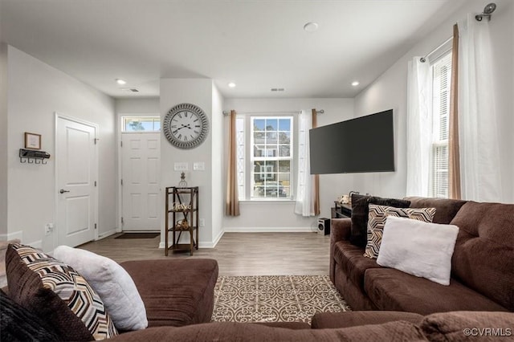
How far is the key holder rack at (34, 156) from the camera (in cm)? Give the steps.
Edge pixels: (18, 155), (50, 157)
True size ~ 40.1 cm
Apparent size = sqrt((50 - 18)**2 + (157 - 155)**2) = 32 px
Focal length ~ 230 px
Distance = focal length * true size / apparent size = 230 * 40.1 / 32 = 288.2 cm
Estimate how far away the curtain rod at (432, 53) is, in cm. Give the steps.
Edge pixels: (419, 61), (452, 38)
True size ~ 40.3 cm
Apparent size = sqrt((452 - 419)**2 + (61 - 38)**2) = 40 px
Distance = focal length * true size / apparent size = 230 * 40.3 / 40 = 231.7 cm
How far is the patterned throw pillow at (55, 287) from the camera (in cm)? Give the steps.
Edge pixels: (7, 246), (117, 334)
True size ~ 41.8 cm
Apparent size = sqrt((117 - 7)**2 + (334 - 246)**2) = 141 px
Distance = focal length * true size / apparent size = 230 * 41.8 / 141 = 68.2 cm
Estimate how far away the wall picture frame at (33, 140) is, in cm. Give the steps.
Edge pixels: (32, 132), (32, 149)
True size ~ 20.8 cm
Apparent size = 149 - 132 = 17 px
Distance = focal length * true size / apparent size = 230 * 20.8 / 17 = 281.4 cm
